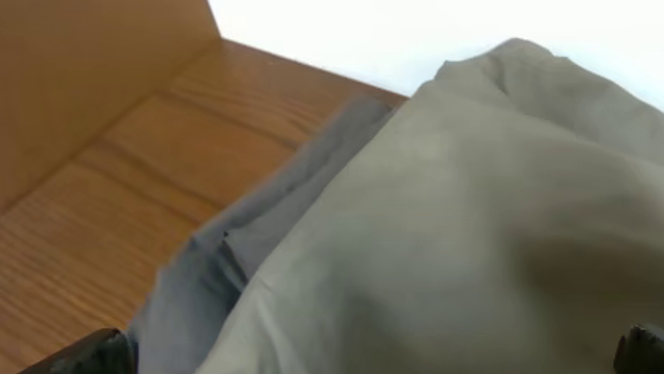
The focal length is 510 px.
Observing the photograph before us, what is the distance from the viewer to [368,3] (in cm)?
32.8

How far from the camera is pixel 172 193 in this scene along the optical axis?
0.340 m

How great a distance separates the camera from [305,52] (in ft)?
1.316

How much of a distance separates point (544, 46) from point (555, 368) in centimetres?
17.1

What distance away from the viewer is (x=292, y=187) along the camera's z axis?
30.6 centimetres

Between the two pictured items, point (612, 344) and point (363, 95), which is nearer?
point (612, 344)

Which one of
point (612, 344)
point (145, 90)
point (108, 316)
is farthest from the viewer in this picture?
point (145, 90)

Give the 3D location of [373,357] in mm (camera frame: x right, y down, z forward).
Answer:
(16, 65, 197)

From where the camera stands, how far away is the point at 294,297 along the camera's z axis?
20.6cm

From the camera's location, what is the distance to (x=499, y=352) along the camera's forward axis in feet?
0.629

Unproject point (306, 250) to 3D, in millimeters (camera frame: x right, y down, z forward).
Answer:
(-10, 26, 218)

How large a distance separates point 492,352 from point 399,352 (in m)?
0.035

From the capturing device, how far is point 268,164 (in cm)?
34.1

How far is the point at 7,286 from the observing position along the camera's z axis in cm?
31.2

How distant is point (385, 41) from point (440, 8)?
0.055m

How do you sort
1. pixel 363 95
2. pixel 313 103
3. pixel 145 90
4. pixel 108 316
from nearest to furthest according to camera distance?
pixel 108 316 → pixel 363 95 → pixel 313 103 → pixel 145 90

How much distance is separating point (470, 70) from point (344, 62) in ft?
0.412

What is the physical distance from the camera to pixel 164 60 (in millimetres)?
410

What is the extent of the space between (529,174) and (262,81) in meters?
0.245

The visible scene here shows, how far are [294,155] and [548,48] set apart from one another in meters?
0.162

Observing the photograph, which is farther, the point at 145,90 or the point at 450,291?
the point at 145,90

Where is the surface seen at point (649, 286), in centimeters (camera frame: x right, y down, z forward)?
(12.4, 3.9, 19.0)

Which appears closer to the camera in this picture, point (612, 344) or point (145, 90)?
point (612, 344)
